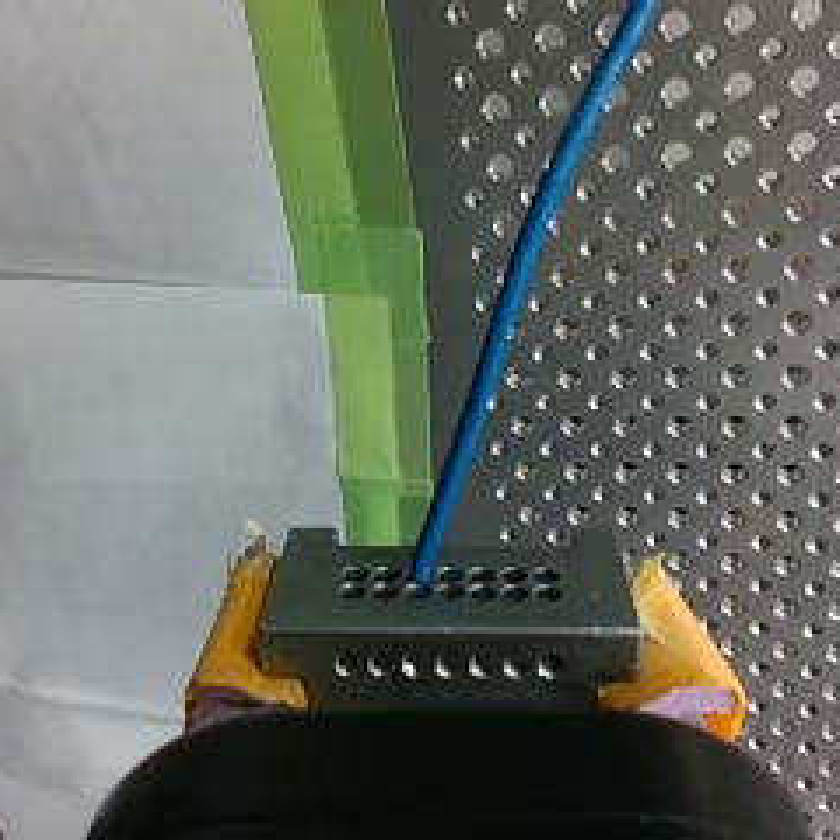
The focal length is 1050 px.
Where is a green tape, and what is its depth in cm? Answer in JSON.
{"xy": [323, 61], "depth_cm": 36.8}
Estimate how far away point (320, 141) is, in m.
0.382
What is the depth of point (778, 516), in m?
0.405
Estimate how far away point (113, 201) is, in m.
0.416
